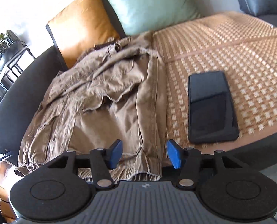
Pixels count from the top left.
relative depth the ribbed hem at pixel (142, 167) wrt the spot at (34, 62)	-49.5 centimetres
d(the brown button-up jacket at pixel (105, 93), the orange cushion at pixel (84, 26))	50.0 centimetres
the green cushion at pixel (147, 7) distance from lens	50.6 centimetres
